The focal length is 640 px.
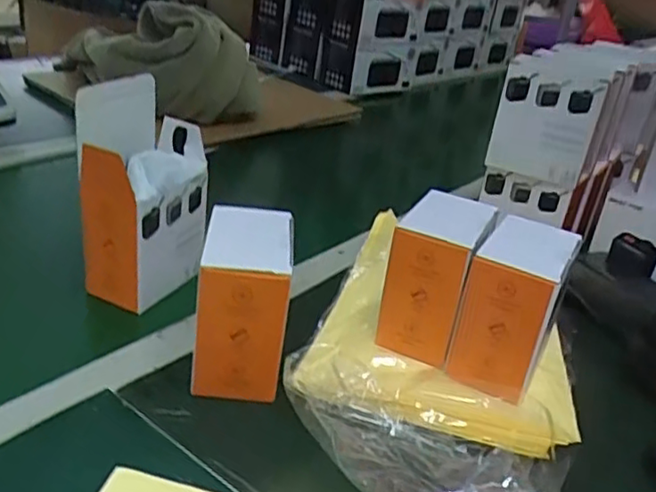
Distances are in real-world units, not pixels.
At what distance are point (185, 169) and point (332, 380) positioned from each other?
0.235m

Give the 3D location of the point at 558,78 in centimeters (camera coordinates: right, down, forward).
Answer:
(22.0, -15.9, 61.4)

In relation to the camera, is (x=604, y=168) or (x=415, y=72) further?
(x=415, y=72)

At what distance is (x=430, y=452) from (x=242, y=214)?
22.3 centimetres

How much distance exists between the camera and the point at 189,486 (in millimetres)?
403

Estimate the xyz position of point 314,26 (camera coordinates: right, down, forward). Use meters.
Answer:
(-0.028, -0.441, 1.292)

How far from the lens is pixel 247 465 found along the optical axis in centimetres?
42.5

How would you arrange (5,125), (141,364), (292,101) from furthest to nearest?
(292,101)
(5,125)
(141,364)

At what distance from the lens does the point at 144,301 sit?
0.565 meters

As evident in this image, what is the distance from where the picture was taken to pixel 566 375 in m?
0.530

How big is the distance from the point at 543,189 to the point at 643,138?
0.244m

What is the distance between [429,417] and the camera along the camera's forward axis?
1.526 feet

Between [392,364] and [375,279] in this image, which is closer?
[392,364]

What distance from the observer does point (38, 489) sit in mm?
387

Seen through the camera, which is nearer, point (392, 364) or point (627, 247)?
point (392, 364)

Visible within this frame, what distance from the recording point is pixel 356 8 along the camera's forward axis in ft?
3.847

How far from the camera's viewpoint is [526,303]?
45.6 centimetres

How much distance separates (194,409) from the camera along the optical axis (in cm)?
46.3

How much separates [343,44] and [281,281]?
3.058 feet

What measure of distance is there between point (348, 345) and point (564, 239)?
19.8 cm

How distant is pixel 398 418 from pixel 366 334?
9.5cm

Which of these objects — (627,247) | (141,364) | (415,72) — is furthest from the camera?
(415,72)

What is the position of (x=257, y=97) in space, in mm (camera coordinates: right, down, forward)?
(-124, -261, 1131)
